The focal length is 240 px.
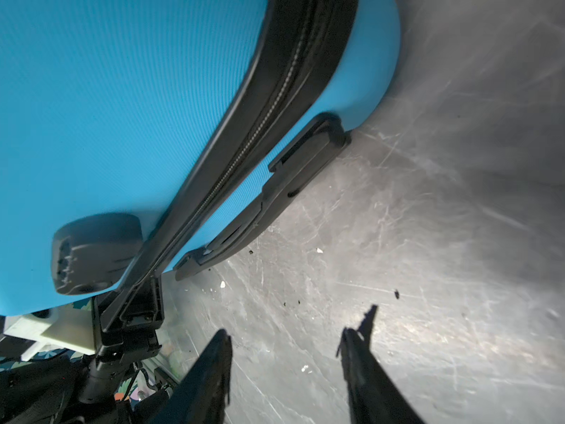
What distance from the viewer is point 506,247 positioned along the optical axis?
0.122 metres

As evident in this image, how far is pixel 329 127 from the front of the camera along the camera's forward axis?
0.379ft

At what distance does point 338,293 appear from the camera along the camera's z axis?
19.7 centimetres

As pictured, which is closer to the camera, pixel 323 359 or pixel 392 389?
pixel 392 389

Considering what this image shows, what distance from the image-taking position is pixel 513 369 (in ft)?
0.410

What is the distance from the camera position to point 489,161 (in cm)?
12.3

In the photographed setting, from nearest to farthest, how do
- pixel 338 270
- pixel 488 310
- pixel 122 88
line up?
pixel 122 88 → pixel 488 310 → pixel 338 270

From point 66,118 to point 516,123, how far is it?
18.2 cm

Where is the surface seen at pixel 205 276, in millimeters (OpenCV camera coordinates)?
(-117, 91, 364)

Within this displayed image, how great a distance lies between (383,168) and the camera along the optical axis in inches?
6.35

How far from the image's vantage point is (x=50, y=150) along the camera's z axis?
6.9 cm

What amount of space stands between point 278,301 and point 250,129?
0.201 meters

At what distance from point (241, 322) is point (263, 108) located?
0.281 metres

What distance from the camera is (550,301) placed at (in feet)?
0.371

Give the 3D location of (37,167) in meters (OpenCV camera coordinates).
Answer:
(-0.075, -0.013, 0.072)

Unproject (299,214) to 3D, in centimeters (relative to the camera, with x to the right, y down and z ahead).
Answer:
(1.6, 0.2, 21.8)

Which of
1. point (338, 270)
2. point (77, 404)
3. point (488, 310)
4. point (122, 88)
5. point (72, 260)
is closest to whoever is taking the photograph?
point (122, 88)

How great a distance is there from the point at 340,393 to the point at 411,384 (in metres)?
0.067

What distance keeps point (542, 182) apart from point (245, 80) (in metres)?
0.141

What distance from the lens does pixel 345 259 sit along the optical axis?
189 millimetres

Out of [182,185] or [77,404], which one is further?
[77,404]

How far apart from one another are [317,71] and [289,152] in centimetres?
4.8

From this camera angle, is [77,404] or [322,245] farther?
[77,404]
